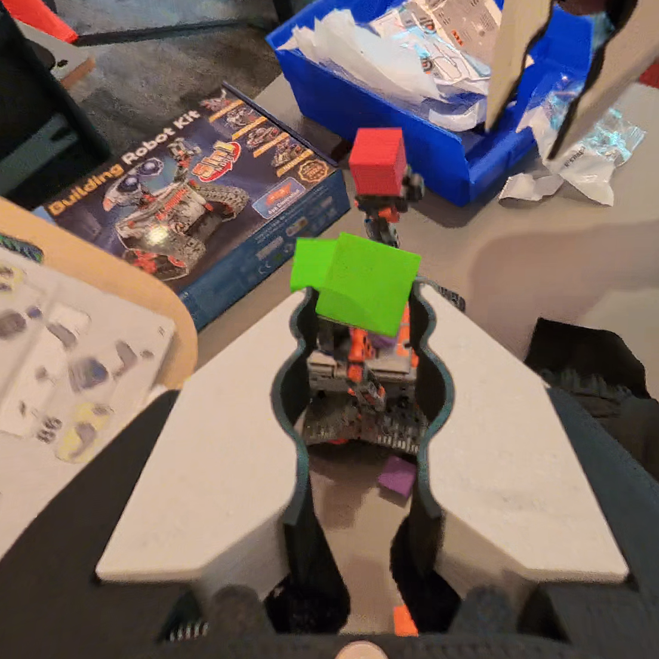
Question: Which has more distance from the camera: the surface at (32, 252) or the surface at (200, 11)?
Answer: the surface at (200, 11)

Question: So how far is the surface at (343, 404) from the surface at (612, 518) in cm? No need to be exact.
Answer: 30 centimetres

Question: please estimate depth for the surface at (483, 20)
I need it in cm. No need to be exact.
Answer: 53 centimetres

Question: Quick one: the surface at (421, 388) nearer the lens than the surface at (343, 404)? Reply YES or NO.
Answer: YES

